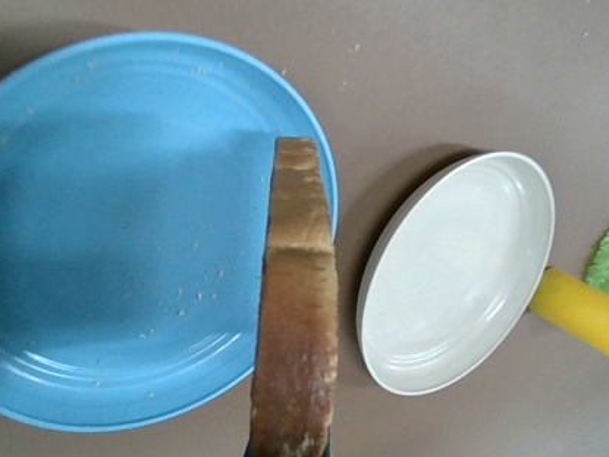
Can you estimate how far the spot at x=520, y=109 is from the spot at x=379, y=428?
A. 17.8 cm
B. 29.1 cm
Answer: B. 29.1 cm
What's the depth to the spot at x=524, y=24?
A. 39.4 cm
B. 18.6 cm
Answer: A. 39.4 cm
Tell me how far into the scene the spot at x=28, y=71 sits, measured from the camera.
A. 5.9 cm
B. 40.1 cm
C. 11.2 cm
D. 21.2 cm
Answer: D. 21.2 cm
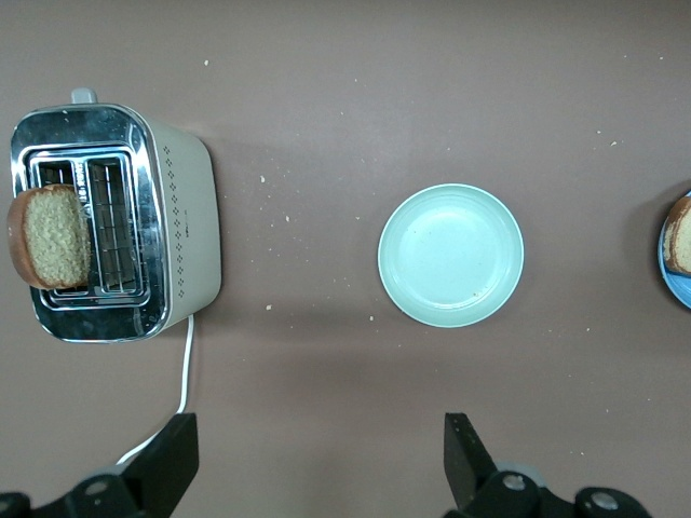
Can you estimate how far the spot at x=15, y=379 is from the spot at x=558, y=296?
A. 83.5 cm
B. 40.5 cm
Answer: A. 83.5 cm
What's the depth to the spot at x=668, y=366?
A. 21.7 cm
B. 42.8 cm
C. 30.5 cm
D. 60.0 cm
Answer: D. 60.0 cm
Tell me how far into the scene the spot at x=559, y=486 sits, measured from the camera.
A. 63.1 cm
B. 28.9 cm
Answer: A. 63.1 cm
